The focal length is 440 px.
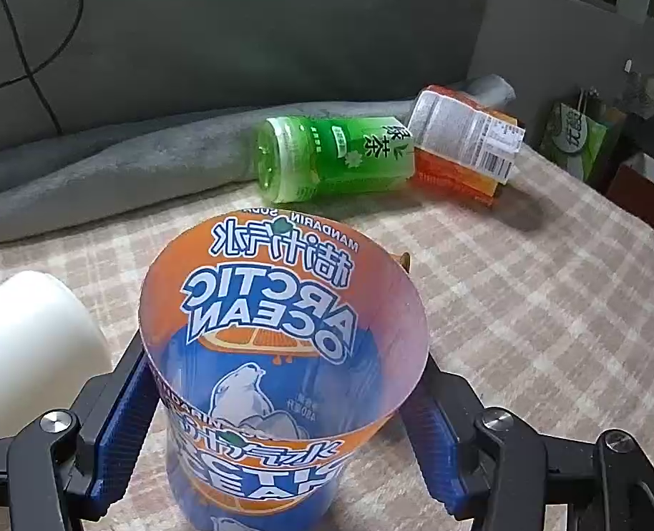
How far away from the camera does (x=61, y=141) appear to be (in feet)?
0.919

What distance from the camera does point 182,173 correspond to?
315 millimetres

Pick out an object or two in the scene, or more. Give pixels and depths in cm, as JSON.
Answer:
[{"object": "orange-and-blue cup", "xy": [277, 389], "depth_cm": 13.6}]

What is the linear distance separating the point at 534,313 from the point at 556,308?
0.072 ft

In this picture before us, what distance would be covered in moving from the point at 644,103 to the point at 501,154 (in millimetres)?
981

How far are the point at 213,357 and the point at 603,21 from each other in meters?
0.922

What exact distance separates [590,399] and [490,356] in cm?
7.6

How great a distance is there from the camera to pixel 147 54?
0.288 metres

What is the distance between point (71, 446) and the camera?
6.9 centimetres

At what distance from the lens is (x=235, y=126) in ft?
1.099

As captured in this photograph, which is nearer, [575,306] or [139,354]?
[139,354]

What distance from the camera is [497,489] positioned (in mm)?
64

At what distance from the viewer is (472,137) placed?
1.086 feet

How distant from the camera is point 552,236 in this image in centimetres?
35.8

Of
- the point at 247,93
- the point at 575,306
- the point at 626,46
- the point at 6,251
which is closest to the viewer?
the point at 6,251

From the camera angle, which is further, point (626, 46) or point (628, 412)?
point (626, 46)

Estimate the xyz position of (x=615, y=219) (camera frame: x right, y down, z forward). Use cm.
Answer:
(30.2, -3.9, 38.8)

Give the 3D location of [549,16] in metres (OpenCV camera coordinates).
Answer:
(0.358, -0.369, 0.541)
